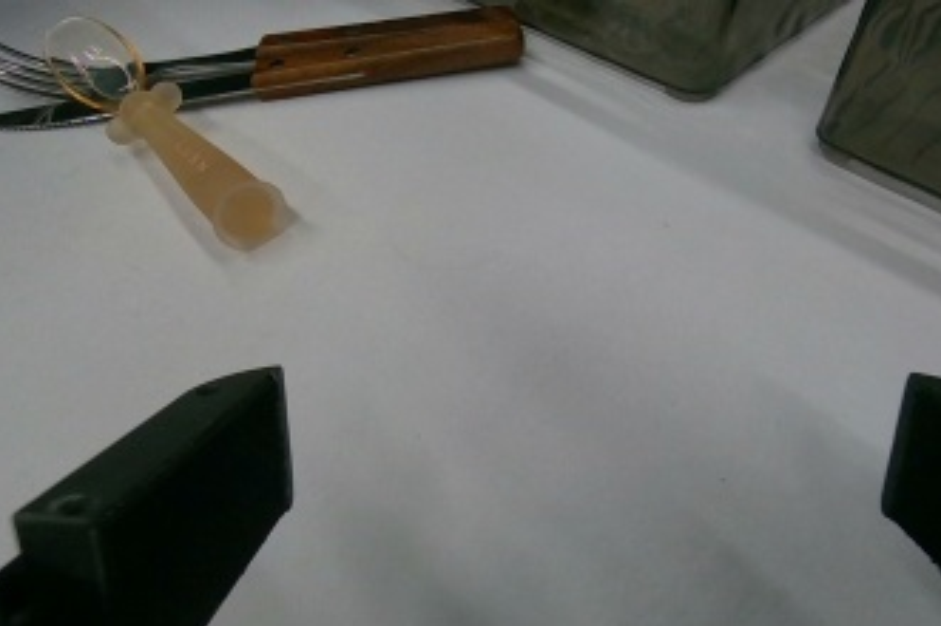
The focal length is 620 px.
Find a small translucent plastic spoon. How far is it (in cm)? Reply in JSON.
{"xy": [95, 61], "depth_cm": 24.4}
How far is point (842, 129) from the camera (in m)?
0.181
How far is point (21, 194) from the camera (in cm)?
19.8
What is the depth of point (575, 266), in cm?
16.7
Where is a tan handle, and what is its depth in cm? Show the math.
Pixel: (319, 61)
Edge pixels: (258, 69), (520, 34)
Span in the image = sqrt((520 - 258)^2 + (69 - 34)^2) = 264 px
True span ≈ 9.5 cm
Distance = focal length * true span / span in the image = 620 * 9.5 / 264 = 22.3 cm
